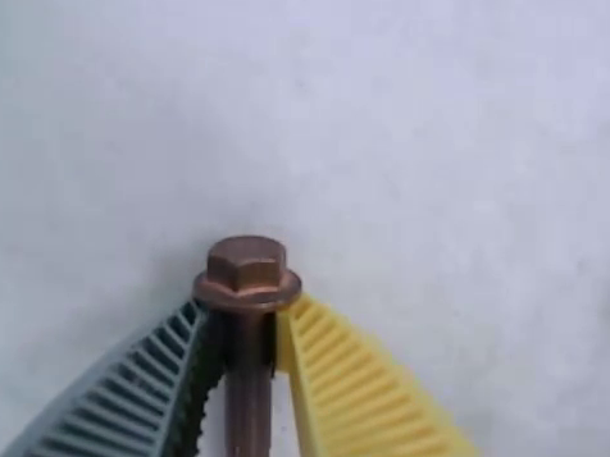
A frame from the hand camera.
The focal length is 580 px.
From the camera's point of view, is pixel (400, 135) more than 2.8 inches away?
yes
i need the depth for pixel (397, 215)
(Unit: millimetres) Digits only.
139
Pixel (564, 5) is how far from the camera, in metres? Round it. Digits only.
0.14
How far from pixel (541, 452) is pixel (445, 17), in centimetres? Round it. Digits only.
11
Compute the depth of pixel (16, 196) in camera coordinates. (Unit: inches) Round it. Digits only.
5
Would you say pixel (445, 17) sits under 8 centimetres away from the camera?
no
